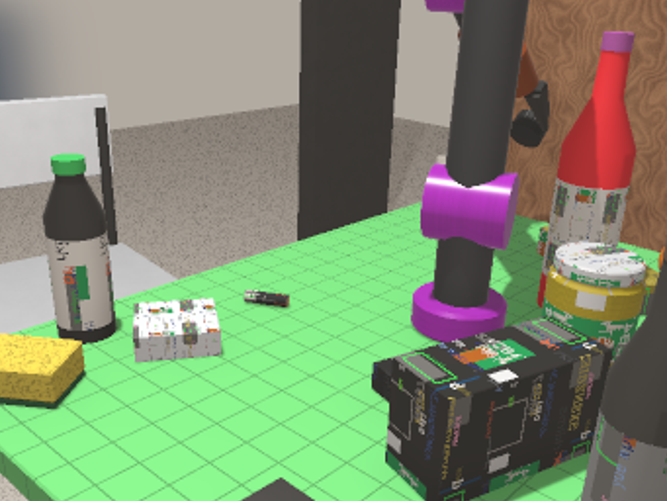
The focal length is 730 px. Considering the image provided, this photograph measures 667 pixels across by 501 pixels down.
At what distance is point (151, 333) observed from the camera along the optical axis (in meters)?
0.690

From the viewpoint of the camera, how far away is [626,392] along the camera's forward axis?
0.400 m

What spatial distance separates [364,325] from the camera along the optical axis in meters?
0.781

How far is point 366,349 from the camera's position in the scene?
0.731 meters

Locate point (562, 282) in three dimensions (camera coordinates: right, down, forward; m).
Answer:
(0.202, 0.029, 0.644)

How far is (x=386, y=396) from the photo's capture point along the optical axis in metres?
0.640

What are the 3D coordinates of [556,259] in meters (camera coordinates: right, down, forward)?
(0.201, 0.009, 0.657)

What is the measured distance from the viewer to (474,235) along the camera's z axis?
71.4 centimetres

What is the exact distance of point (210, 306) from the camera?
29.57 inches

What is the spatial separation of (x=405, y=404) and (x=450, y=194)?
0.848 feet

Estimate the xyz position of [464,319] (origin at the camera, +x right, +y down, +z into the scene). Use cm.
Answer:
(13.2, 7.1, 73.1)

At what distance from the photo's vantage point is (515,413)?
51.2 cm

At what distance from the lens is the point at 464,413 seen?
0.484 meters
